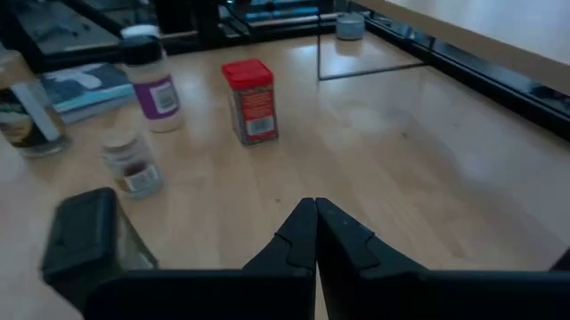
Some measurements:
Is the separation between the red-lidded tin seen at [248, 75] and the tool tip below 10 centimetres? No
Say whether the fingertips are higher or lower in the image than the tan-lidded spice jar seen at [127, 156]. Lower
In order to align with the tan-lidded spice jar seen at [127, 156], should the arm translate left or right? left
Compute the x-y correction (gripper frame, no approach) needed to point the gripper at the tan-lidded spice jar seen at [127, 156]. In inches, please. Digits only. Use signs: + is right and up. [-6.1, -1.2]
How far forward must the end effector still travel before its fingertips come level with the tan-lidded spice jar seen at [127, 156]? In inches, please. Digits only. 5.8
